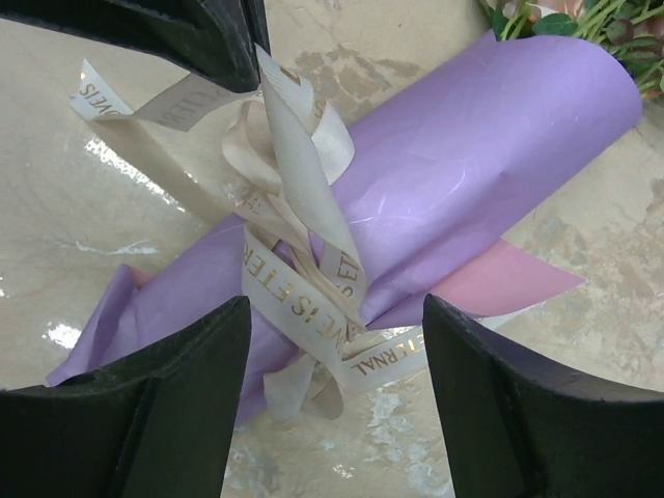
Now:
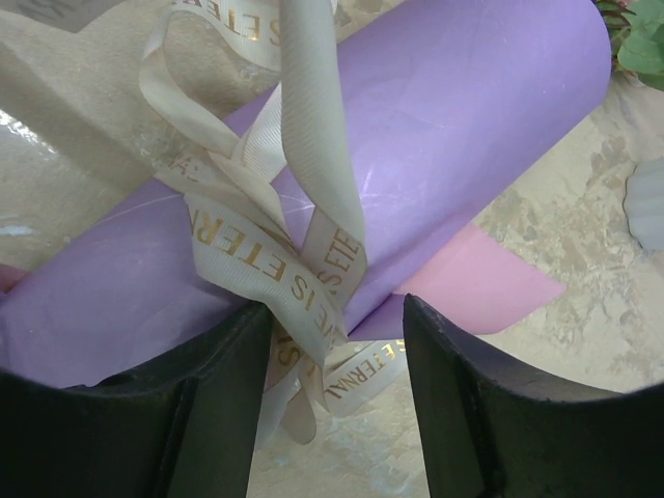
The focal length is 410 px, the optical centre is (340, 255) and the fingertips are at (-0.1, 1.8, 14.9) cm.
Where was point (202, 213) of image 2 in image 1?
[246, 243]
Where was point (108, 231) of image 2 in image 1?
[199, 248]
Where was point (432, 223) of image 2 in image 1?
[442, 236]
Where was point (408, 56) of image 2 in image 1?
[419, 112]
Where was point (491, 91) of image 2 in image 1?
[488, 131]
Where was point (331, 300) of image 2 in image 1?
[341, 306]
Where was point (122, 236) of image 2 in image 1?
[208, 251]
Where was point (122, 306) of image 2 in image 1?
[206, 299]
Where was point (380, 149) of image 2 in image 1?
[392, 183]
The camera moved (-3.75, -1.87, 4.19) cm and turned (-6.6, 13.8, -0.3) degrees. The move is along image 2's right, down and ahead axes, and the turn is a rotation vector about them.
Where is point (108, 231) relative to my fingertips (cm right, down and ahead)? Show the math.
Match in image 1: (199, 248)
Lens distortion: small
With the camera's turn undone = (199, 248) rotated by (6.6, -13.8, 0.3) degrees = (74, 195)
Parallax in y = 195 - 231 = -36 px
Pixels from centre = 195 - 255 = -60 px
Depth = (focal length * move down - pixels from centre * move ahead) / parallax = (410 * (-1.87) - (-60) * 4.19) / (-36) = (-766.7 - (-251.4)) / (-36) = -515.3 / (-36) = 14.3 cm
Right of the camera = (x - centre x) * depth / focal length = (108 - 340) * 14.3 / 410 = -8.1 cm
Down from the camera = (y - centre y) * depth / focal length = (231 - 255) * 14.3 / 410 = -0.8 cm
From the fingertips = (right, down, depth) - fingertips = (-8.1, -0.8, 14.3) - (-0.1, 1.8, 14.9) = (-8.0, -2.6, -0.6) cm
Would the fingertips close on that exact spot? no
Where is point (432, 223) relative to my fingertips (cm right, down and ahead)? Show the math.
Match in image 1: (442, 236)
Lens distortion: small
With the camera's turn undone = (442, 236) rotated by (6.6, -13.8, 0.3) degrees = (342, 190)
Parallax in x = 342 - 432 = -90 px
Pixels from centre = 342 - 340 = 2 px
Depth = (focal length * move right - pixels from centre * move ahead) / parallax = (410 * (-3.75) - 2 * 4.19) / (-90) = (-1537.5 - 8.38) / (-90) = -1545.88 / (-90) = 17.2 cm
Right of the camera = (x - centre x) * depth / focal length = (432 - 340) * 17.2 / 410 = 3.9 cm
Down from the camera = (y - centre y) * depth / focal length = (223 - 255) * 17.2 / 410 = -1.3 cm
From the fingertips = (right, down, depth) - fingertips = (3.9, -1.3, 17.2) - (-0.1, 1.8, 14.9) = (4.0, -3.1, 2.3) cm
Would the fingertips close on that exact spot? no
